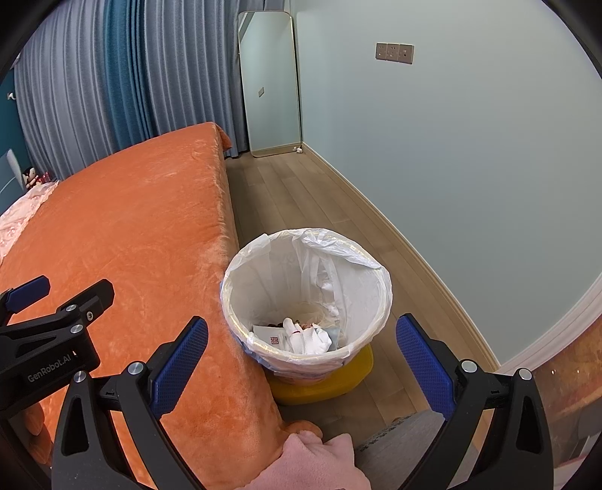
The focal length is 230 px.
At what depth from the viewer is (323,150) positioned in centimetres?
169.5

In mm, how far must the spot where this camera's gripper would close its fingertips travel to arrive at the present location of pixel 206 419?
235

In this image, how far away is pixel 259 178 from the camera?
166.3 cm

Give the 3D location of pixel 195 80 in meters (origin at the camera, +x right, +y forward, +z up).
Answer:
(-0.880, 1.377, 1.419)

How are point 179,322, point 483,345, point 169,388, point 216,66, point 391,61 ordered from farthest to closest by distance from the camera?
point 216,66 → point 391,61 → point 483,345 → point 179,322 → point 169,388

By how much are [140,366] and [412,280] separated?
3.577 feet

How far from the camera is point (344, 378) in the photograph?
0.475m

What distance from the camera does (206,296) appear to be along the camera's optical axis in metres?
0.368

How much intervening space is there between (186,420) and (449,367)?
30.9 cm

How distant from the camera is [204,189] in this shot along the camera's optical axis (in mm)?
625

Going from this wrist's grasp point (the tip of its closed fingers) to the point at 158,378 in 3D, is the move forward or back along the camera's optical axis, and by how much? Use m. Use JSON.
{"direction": "back", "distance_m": 0.070}

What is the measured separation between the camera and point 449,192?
74.8cm

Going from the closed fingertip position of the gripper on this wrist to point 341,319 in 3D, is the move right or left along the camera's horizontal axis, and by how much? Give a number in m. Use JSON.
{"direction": "right", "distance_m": 0.084}

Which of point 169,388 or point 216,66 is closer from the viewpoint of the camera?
point 169,388

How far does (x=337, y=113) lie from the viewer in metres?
1.322

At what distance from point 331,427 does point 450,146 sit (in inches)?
40.97

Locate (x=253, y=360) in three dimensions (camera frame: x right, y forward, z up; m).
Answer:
(-0.079, 0.339, -0.170)

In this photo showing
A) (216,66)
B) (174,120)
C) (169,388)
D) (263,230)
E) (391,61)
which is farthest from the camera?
(174,120)

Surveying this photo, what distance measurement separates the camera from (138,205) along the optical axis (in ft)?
1.917

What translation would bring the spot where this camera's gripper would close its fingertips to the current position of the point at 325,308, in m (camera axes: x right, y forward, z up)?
(0.051, 0.401, -0.091)

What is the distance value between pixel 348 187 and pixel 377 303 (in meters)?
1.247

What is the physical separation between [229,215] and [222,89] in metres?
1.579

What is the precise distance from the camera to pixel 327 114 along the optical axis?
56.94 inches

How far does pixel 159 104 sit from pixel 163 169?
1.263 meters

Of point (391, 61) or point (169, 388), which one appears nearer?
point (169, 388)

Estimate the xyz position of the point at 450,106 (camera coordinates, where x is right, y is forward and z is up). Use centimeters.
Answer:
(52.5, 58.1, 52.3)

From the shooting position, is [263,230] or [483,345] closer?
[483,345]
